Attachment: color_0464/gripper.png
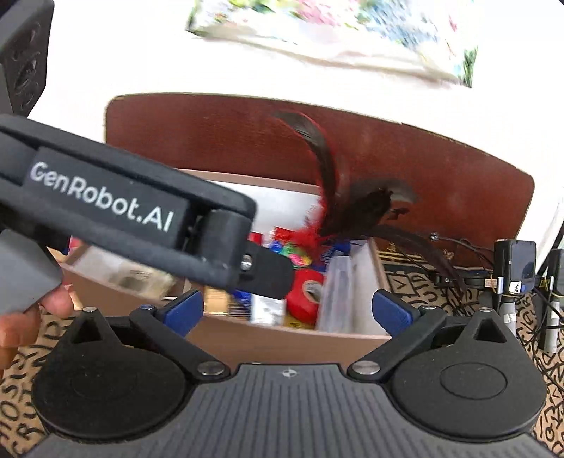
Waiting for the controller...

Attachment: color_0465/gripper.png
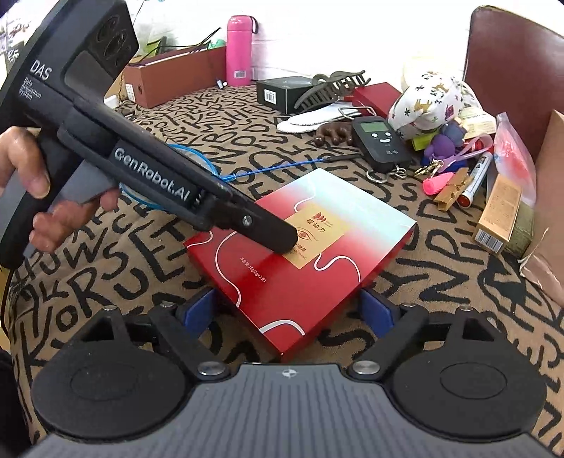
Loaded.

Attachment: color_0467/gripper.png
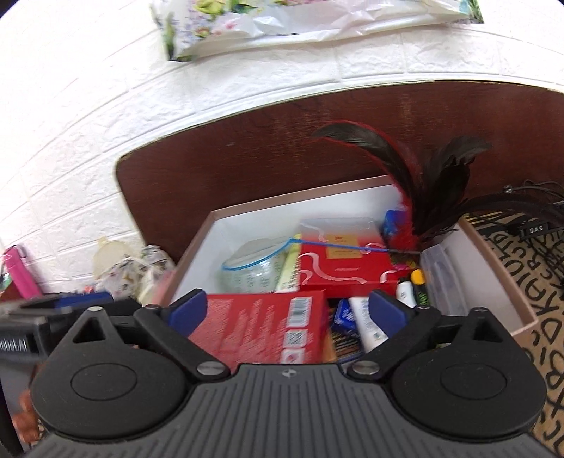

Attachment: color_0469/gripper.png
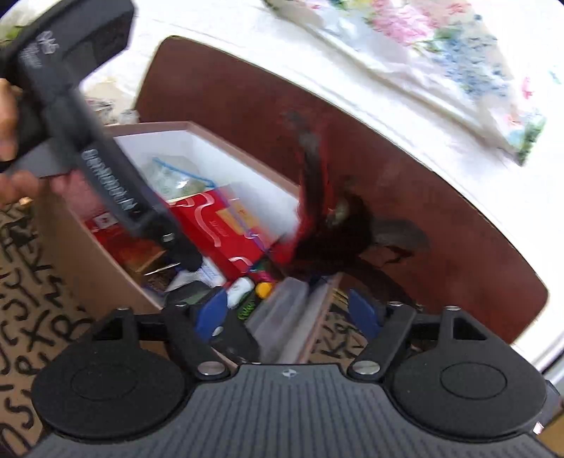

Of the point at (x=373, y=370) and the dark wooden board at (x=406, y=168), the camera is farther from the dark wooden board at (x=406, y=168).
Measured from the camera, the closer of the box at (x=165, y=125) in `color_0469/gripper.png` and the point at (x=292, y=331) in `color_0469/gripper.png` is the point at (x=292, y=331) in `color_0469/gripper.png`.
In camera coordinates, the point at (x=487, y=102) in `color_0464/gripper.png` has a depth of 35.0 centimeters.
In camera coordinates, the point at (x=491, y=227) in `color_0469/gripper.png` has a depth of 31.0 centimeters.
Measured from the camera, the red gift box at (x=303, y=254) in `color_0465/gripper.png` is 14.6 centimeters away.
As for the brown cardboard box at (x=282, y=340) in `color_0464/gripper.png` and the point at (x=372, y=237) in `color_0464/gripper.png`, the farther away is the point at (x=372, y=237) in `color_0464/gripper.png`.
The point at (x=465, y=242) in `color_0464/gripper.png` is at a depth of 45.1 centimeters.
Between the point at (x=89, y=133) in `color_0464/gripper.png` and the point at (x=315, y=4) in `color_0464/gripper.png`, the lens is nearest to the point at (x=315, y=4) in `color_0464/gripper.png`.
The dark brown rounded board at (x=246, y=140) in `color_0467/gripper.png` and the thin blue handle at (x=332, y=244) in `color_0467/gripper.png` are 17.7 centimeters apart.
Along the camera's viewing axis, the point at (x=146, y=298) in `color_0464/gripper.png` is 17.4 centimeters out.
